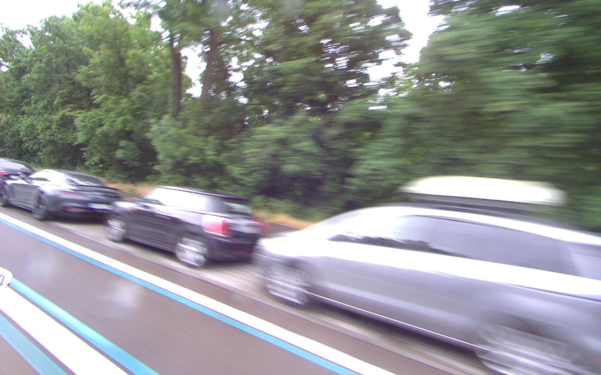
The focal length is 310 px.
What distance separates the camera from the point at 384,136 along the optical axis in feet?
35.7

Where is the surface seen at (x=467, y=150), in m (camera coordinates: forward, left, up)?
(7.48, -4.01, 1.05)

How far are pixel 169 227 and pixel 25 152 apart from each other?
1414 inches

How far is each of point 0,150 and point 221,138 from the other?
3774cm

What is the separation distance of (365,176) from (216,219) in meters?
5.69

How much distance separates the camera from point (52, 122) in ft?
74.0

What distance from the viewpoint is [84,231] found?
25.3ft

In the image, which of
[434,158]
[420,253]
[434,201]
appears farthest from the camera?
[434,158]

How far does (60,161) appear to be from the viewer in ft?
90.5

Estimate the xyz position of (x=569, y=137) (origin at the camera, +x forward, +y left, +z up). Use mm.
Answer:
(6119, -5297, 1111)

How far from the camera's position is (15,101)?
104 ft

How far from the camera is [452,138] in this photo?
26.5 ft

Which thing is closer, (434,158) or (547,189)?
(547,189)

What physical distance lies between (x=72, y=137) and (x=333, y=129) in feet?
67.7

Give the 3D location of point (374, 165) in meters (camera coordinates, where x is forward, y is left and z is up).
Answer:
(9.93, -2.33, 0.94)

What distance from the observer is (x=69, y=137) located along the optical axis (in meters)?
22.1

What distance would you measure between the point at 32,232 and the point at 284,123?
8.79m

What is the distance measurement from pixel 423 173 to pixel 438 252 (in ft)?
19.2

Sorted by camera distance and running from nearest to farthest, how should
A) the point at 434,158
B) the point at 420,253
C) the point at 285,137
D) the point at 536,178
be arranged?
the point at 420,253 < the point at 536,178 < the point at 434,158 < the point at 285,137

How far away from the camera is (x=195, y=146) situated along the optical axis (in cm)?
1509

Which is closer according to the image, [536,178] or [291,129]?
[536,178]

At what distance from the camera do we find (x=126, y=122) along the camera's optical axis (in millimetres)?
18020

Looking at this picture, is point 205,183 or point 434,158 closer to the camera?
point 434,158
